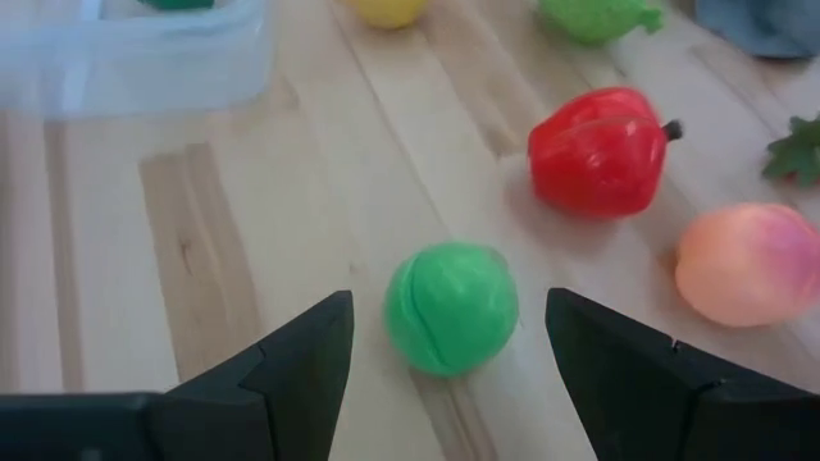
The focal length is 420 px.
A curtain drawn across the picture starting from the right side would cover which first, the peach-coloured toy fruit located at column 747, row 270 or the bright green toy veg located at column 451, row 301? the peach-coloured toy fruit
If the picture were rotated 90 degrees to the left, would the bright green toy veg located at column 451, row 301 sit below or above the peach-coloured toy fruit located at column 747, row 270? below
